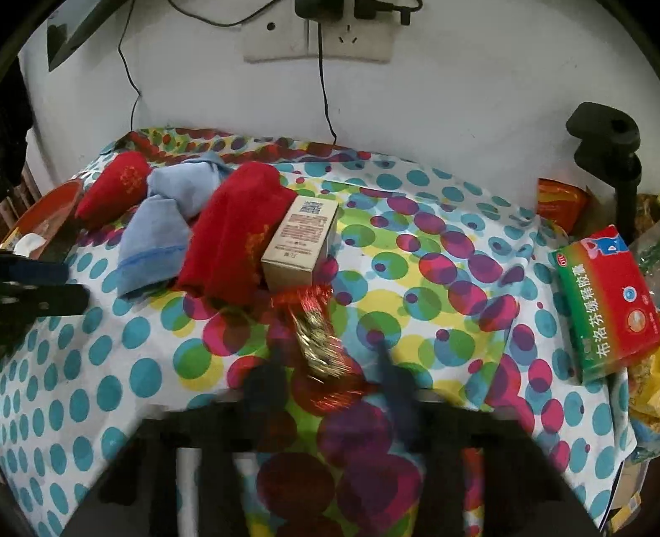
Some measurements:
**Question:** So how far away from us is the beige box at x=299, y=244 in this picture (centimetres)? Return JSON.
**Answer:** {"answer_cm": 14}

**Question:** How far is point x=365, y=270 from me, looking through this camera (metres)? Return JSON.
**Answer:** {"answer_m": 0.16}

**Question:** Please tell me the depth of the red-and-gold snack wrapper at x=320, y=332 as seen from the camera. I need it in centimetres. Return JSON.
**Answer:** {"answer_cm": 12}

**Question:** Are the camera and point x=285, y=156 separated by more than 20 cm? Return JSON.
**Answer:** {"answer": true}

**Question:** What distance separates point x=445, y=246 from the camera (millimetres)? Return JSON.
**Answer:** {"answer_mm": 179}

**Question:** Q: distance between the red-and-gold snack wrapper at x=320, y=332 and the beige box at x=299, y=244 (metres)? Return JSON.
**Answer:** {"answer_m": 0.05}

